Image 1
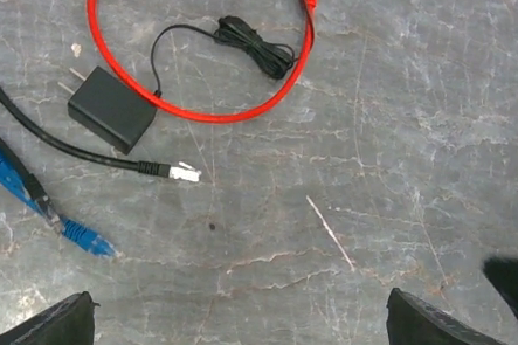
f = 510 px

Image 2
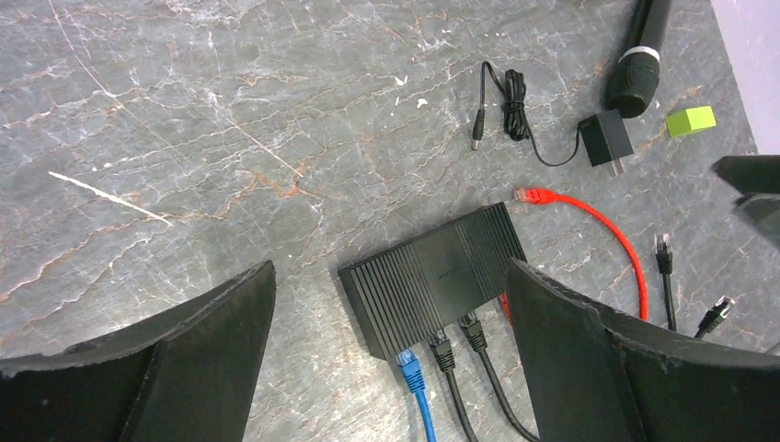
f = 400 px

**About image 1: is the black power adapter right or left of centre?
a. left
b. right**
a

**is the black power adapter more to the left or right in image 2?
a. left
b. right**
b

